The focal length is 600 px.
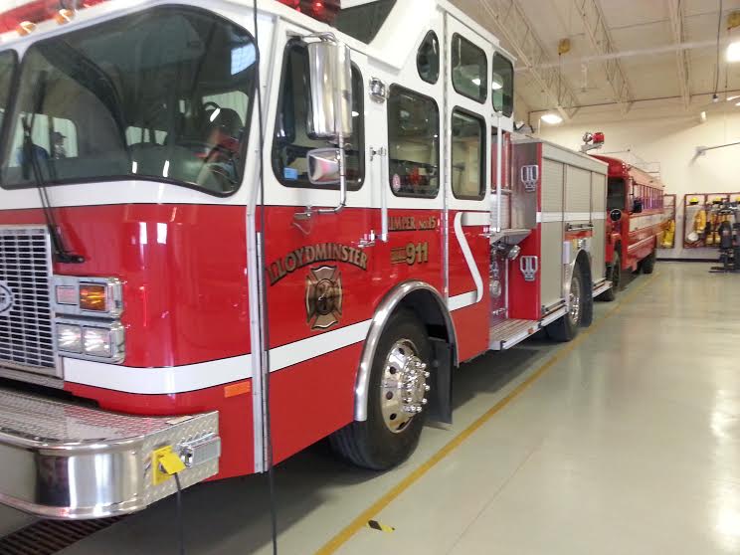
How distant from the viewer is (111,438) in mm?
1987

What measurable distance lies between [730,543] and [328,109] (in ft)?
9.13

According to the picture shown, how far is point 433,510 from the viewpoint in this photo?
3.24 metres

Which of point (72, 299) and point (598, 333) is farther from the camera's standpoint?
point (598, 333)

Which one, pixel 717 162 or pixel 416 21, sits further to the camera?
pixel 717 162

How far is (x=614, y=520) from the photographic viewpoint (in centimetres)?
313

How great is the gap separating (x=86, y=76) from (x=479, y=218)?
9.37 feet

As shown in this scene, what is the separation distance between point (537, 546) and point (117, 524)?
84.6 inches

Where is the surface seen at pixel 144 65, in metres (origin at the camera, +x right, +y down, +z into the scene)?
(-0.87, -0.82, 2.33)

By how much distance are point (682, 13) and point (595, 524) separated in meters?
13.8

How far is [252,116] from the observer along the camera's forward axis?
241 cm

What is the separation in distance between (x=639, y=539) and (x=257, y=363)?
2077 mm

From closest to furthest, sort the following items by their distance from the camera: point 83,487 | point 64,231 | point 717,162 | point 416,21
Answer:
1. point 83,487
2. point 64,231
3. point 416,21
4. point 717,162

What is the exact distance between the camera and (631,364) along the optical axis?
6289mm

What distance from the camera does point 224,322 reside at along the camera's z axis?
2322mm

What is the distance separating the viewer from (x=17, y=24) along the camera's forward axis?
2639 millimetres

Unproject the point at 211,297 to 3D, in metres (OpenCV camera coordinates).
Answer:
(-0.60, 0.08, 2.27)

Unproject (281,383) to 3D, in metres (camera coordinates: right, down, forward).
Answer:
(-0.38, 0.46, 2.59)

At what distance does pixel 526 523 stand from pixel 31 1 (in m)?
3.41

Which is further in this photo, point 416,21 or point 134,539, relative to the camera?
point 416,21

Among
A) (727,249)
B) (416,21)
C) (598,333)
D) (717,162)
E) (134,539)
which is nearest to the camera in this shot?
(134,539)

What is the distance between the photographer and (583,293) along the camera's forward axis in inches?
300

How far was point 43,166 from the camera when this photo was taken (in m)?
2.54
